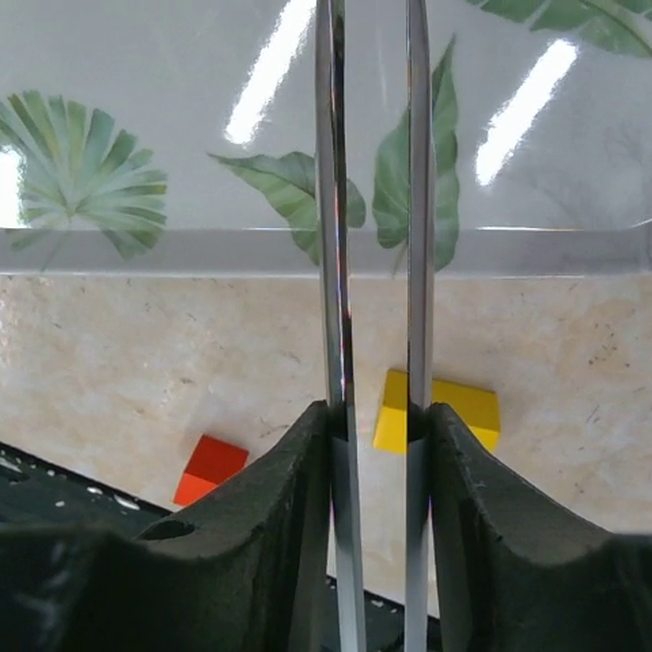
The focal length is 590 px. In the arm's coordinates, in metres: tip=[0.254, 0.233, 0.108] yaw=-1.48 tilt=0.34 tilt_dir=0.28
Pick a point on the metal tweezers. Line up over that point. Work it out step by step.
Metal tweezers: at (421, 325)
Where the gripper would land: (400, 283)
Gap right in the image ≈ 0.008 m
Gap up in the image ≈ 0.026 m (measured in the arm's xy plane; from this camera angle, the point appears below the landing spot)
Image right, in the arm's axes = (cos(yaw), sin(yaw)) = (cos(-1.48), sin(-1.48)) = (0.091, -0.996)
Image up, in the arm's axes = (-sin(yaw), cos(yaw)) = (0.996, 0.091)
Move = gap right · image right + gap up · image up = 0.008 · (0.091, -0.996) + 0.026 · (0.996, 0.091) = (0.027, -0.006) m
Target = tip + move = (0.254, 0.233) + (0.027, -0.006) = (0.281, 0.227) m
Distance to move = √(0.027² + (-0.006)²) = 0.028 m
Lined up before moving (within 0.02 m)? 0.028 ≥ 0.02, so no
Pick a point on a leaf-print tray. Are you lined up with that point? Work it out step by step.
Leaf-print tray: at (76, 135)
Where the gripper would land: (400, 283)
Gap right in the image ≈ -0.114 m
Gap up in the image ≈ 0.047 m
Image right, in the arm's axes = (cos(yaw), sin(yaw)) = (cos(-1.48), sin(-1.48)) = (0.091, -0.996)
Image up, in the arm's axes = (-sin(yaw), cos(yaw)) = (0.996, 0.091)
Move = gap right · image right + gap up · image up = -0.114 · (0.091, -0.996) + 0.047 · (0.996, 0.091) = (0.036, 0.118) m
Target = tip + move = (0.254, 0.233) + (0.036, 0.118) = (0.290, 0.351) m
Distance to move = √(0.036² + 0.118²) = 0.123 m
Lined up (within 0.02 m)? 0.123 ≥ 0.02, so no
